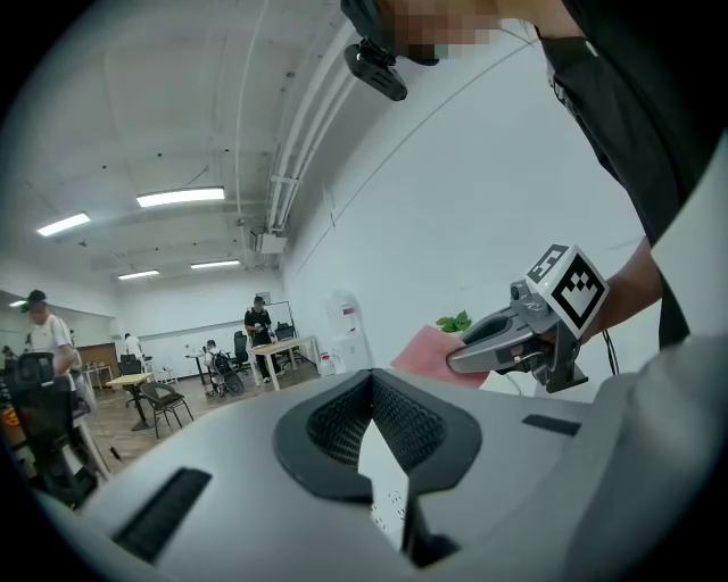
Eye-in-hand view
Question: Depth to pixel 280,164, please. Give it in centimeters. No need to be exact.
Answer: About 156 cm.

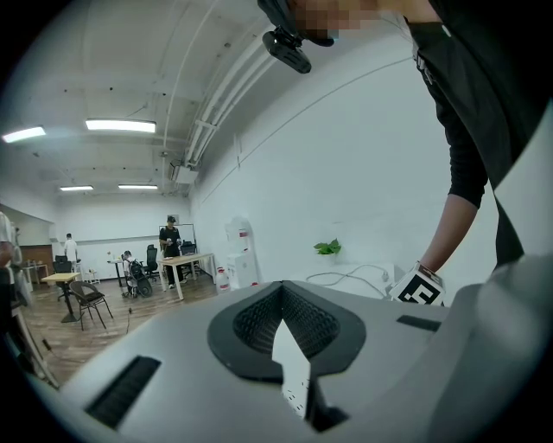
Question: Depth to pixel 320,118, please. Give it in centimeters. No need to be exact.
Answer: About 99 cm.

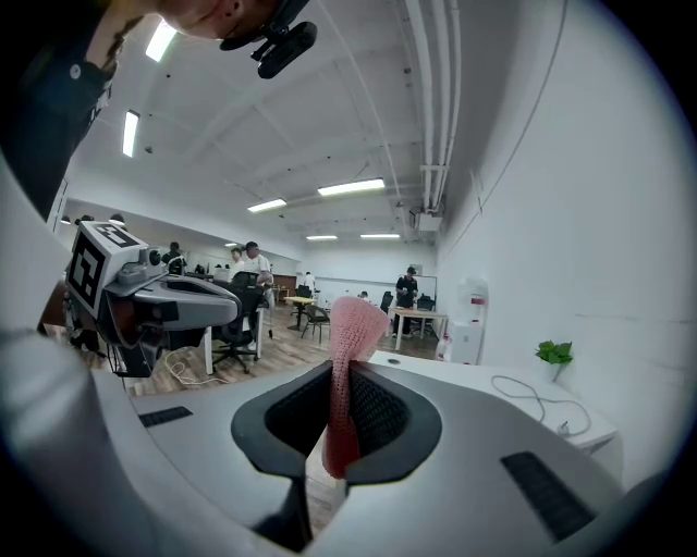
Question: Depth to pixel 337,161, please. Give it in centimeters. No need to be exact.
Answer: About 299 cm.

